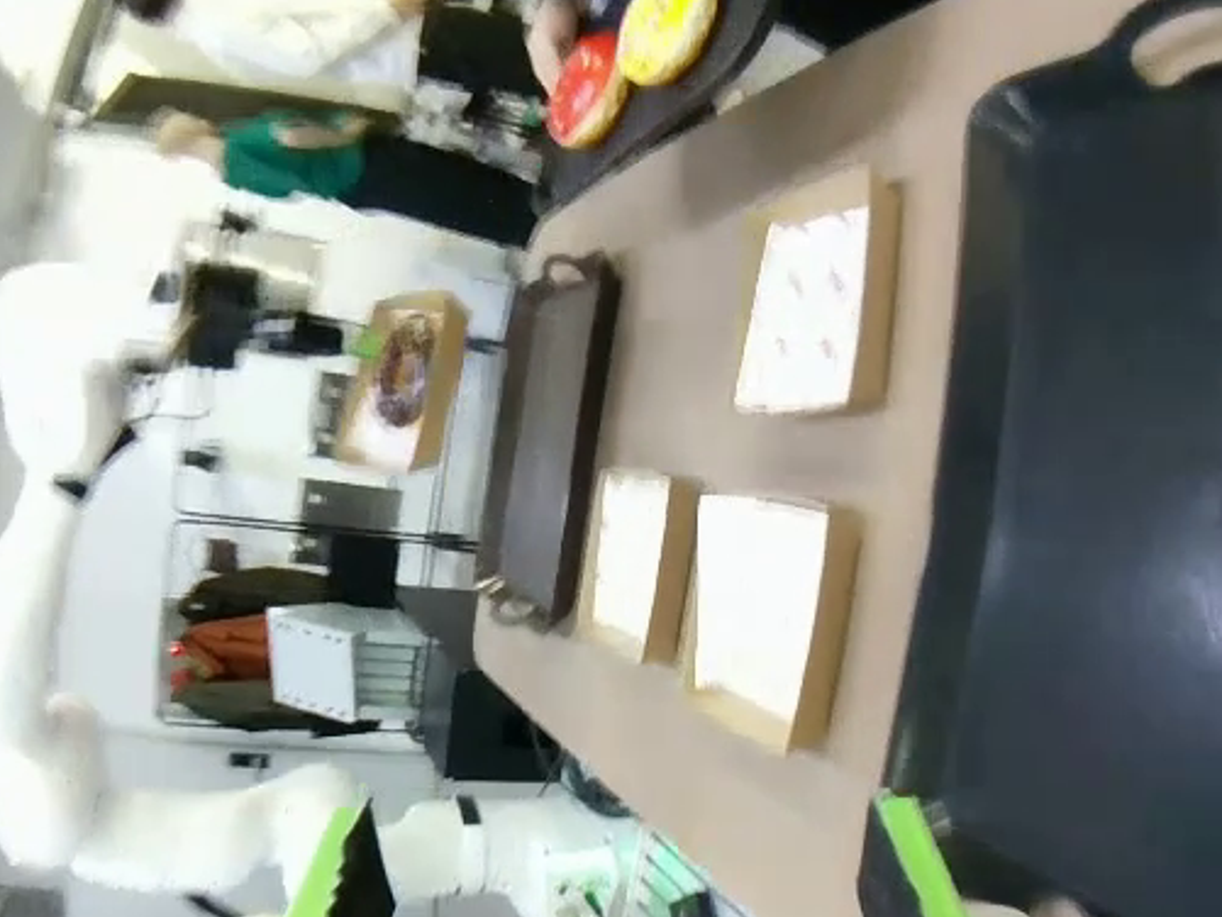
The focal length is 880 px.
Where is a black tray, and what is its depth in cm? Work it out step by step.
Position in the image: (564, 310)
Edge pixels: (521, 623), (570, 260)
Apparent size = √((570 - 521)² + (623 - 260)²) = 366 px
Real size ≈ 41.3 cm
Depth = focal length × real size / apparent size = 880 × 41.3 / 366 = 99.3 cm
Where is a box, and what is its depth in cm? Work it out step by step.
Position in the image: (764, 627)
Edge pixels: (753, 737), (782, 500)
Apparent size = √((782 - 753)² + (737 - 500)²) = 239 px
Real size ≈ 14.7 cm
Depth = focal length × real size / apparent size = 880 × 14.7 / 239 = 54.1 cm
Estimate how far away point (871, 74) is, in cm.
49.9
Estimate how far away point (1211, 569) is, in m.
0.286
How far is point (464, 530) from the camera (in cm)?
448.2
